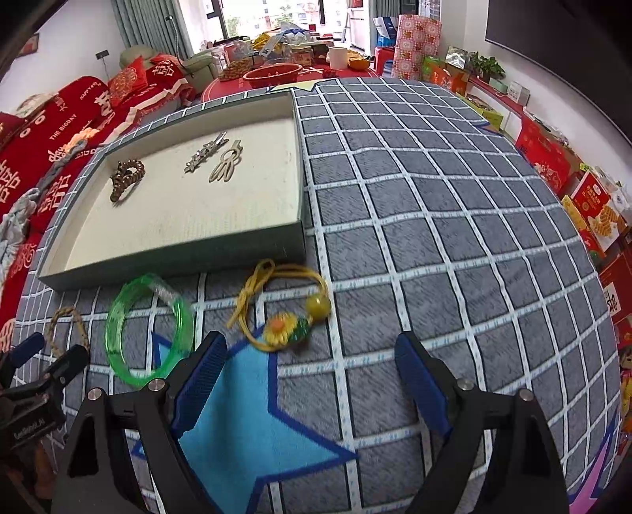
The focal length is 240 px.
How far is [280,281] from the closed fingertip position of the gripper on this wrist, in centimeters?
3.7

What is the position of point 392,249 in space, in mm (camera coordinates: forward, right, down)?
(146, 52, -13)

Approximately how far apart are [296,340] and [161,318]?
93mm

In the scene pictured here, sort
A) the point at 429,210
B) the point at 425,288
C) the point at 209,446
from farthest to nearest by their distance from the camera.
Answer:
1. the point at 429,210
2. the point at 425,288
3. the point at 209,446

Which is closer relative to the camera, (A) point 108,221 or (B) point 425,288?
(B) point 425,288

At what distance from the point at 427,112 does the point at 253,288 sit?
0.314 m

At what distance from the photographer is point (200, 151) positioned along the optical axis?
0.210 metres

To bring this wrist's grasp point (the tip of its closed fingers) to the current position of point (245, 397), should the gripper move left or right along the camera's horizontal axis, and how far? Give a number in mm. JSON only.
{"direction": "left", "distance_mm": 34}

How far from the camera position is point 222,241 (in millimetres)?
121

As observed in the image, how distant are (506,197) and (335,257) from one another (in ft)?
0.583

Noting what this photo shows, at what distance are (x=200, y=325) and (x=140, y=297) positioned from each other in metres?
0.061

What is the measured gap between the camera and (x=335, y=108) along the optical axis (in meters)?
0.253

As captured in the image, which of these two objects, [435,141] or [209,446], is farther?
[435,141]

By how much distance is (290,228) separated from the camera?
12.0cm

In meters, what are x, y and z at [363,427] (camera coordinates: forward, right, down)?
(0.099, 0.026, 0.077)

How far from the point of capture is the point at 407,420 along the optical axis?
0.320 ft

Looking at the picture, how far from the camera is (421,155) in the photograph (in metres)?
0.195

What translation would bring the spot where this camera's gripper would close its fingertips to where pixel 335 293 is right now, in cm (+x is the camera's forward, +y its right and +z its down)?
(0.6, 1.4, -2.4)

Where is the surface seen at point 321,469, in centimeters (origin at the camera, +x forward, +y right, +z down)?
(8.9, 0.6, 9.7)

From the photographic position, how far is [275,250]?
13.4 centimetres

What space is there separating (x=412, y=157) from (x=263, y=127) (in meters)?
0.165

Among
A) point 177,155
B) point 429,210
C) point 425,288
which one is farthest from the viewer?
point 177,155

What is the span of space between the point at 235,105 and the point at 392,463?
34.3 cm

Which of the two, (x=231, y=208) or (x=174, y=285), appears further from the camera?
(x=231, y=208)

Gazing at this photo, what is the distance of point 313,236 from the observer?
15.6cm

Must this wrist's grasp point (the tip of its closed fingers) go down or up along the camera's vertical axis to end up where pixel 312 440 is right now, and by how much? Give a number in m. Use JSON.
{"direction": "down", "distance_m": 0.047}

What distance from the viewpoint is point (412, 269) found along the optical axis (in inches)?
5.43
